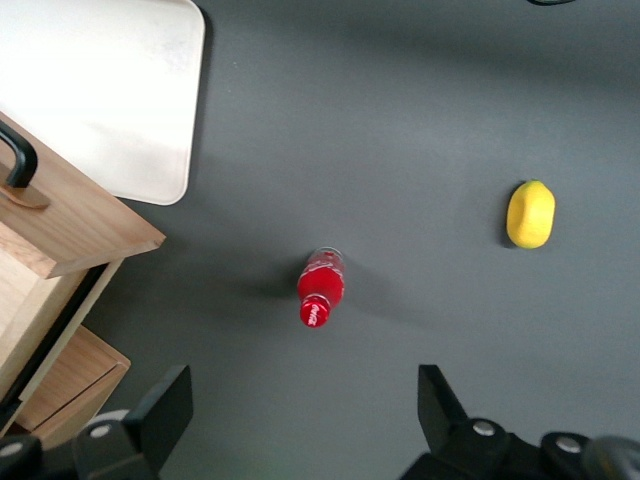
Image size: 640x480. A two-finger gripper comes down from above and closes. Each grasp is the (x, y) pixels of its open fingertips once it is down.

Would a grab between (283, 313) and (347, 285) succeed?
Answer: Yes

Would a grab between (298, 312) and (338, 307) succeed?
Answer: Yes

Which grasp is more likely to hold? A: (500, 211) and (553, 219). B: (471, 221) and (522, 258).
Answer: A

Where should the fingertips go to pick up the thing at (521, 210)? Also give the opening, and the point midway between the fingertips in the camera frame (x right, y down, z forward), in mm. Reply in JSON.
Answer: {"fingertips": [[504, 242], [550, 186]], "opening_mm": 90, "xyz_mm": [260, -32, 492]}

